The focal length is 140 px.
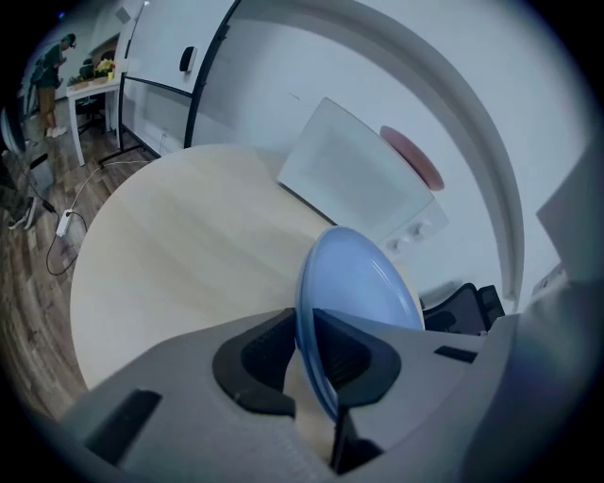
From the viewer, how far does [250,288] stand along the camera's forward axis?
0.660 ft

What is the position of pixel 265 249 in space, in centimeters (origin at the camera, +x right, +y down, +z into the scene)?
(-6.4, 2.1, 25.7)

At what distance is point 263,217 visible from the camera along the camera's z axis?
0.988 ft

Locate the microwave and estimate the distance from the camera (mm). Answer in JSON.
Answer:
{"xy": [355, 174], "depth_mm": 311}

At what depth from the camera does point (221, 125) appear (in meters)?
0.674

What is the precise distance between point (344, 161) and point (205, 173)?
328 mm

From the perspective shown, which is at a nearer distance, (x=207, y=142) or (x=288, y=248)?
(x=288, y=248)

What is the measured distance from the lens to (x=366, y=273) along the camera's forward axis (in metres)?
0.197

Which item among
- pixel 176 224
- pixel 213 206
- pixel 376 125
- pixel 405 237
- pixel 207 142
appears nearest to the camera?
pixel 176 224

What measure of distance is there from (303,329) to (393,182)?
0.353 m

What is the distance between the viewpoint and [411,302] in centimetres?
19.4

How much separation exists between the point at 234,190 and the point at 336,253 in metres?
0.267

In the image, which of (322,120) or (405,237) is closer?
(322,120)

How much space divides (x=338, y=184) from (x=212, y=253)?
313mm

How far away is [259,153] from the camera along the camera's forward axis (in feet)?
1.548

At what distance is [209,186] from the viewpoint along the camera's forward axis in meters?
0.266

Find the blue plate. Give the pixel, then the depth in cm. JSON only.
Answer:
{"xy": [363, 282], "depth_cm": 18.7}

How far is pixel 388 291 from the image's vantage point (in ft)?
0.673

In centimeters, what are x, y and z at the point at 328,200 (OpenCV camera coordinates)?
(7.7, -10.2, 37.3)
